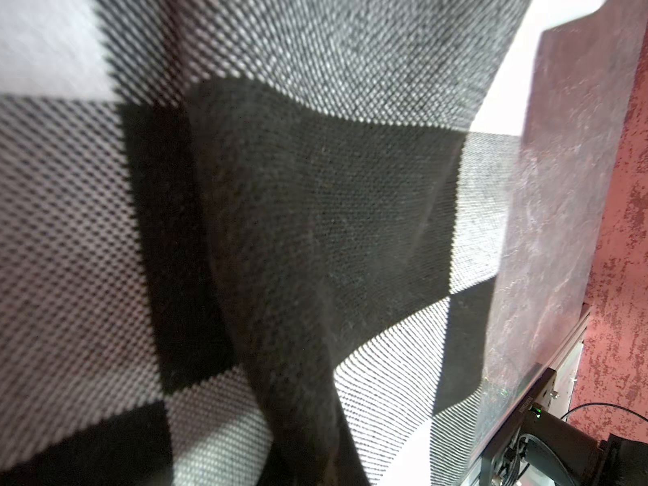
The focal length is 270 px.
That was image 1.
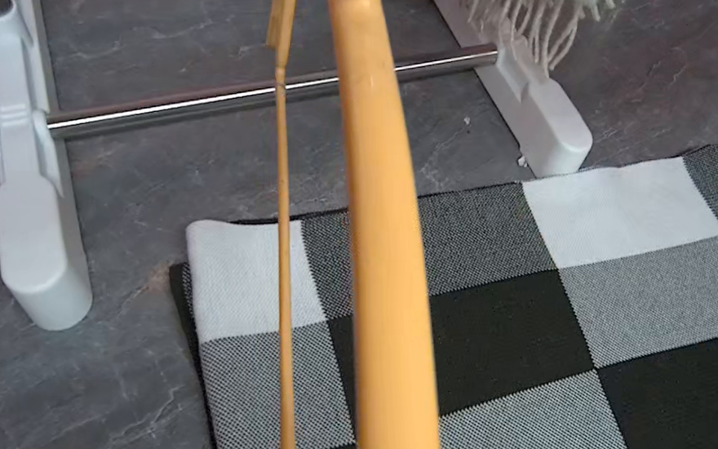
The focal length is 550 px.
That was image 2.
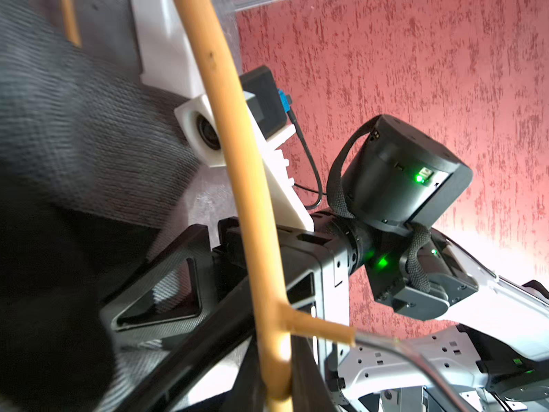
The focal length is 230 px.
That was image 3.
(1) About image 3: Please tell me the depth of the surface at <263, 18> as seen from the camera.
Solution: 24.4 inches
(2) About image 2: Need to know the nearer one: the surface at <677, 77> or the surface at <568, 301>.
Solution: The surface at <568, 301>
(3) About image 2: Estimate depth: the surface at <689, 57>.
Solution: 22.1 inches
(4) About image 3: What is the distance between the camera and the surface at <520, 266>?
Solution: 24.7 inches
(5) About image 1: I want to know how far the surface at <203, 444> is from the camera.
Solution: 3.3 inches
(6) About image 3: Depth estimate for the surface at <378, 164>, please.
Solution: 5.8 inches
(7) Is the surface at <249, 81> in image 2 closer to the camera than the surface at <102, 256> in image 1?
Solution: No
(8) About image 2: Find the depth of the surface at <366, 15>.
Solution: 4.3 inches
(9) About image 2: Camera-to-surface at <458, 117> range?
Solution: 18.6 inches
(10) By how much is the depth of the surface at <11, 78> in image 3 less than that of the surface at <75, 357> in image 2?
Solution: 9.0 inches
